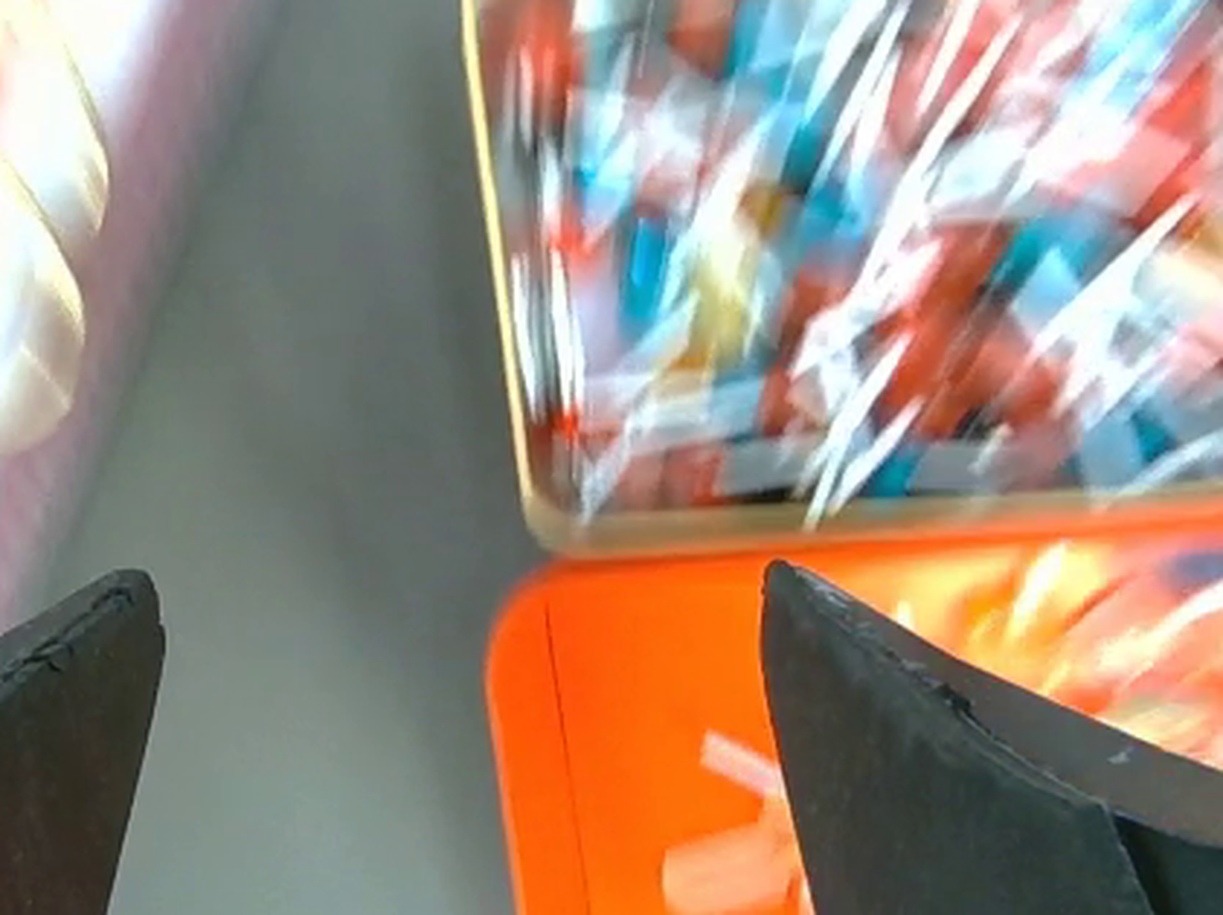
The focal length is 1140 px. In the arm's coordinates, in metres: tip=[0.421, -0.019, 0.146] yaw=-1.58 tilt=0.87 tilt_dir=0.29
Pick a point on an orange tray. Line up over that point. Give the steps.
Orange tray: pixel (623, 660)
Going straight down, the gripper lands at: (623, 511)
Offset right in the picture ≈ -0.004 m
Offset up in the picture ≈ -0.038 m
Picture right, in the arm's axes = (cos(yaw), sin(yaw)) = (cos(-1.58), sin(-1.58)) = (-0.009, -1.000)
Picture up, in the arm's axes = (-sin(yaw), cos(yaw)) = (1.000, -0.009)
Move = offset right · picture right + offset up · picture up = -0.004 · (-0.009, -1.000) + (-0.038) · (1.000, -0.009) = (-0.038, 0.004) m
Target = tip + move = (0.421, -0.019) + (-0.038, 0.004) = (0.383, -0.015) m
Length of the move = √((-0.038)² + 0.004²) = 0.038 m
Lined up before moving (within 0.02 m)? 0.038 ≥ 0.02, so no
